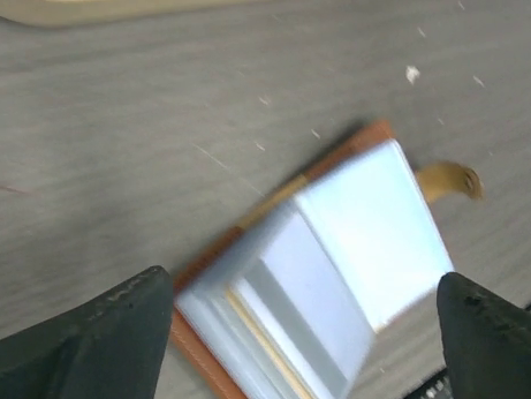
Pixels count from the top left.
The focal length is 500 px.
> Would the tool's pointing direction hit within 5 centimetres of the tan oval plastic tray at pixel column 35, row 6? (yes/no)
no
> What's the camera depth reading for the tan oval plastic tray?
16 centimetres
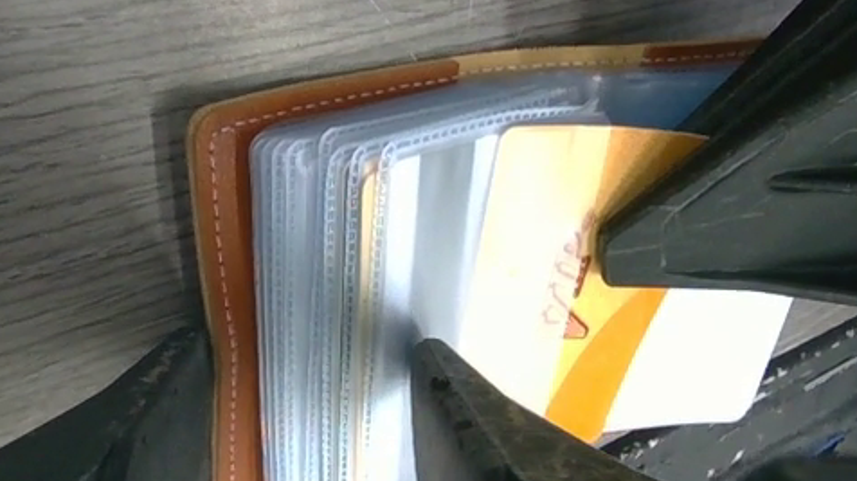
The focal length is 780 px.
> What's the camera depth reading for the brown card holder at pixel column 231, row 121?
13 centimetres
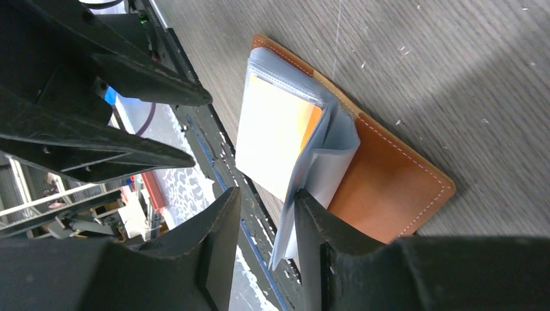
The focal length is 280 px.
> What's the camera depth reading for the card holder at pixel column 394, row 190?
14 centimetres
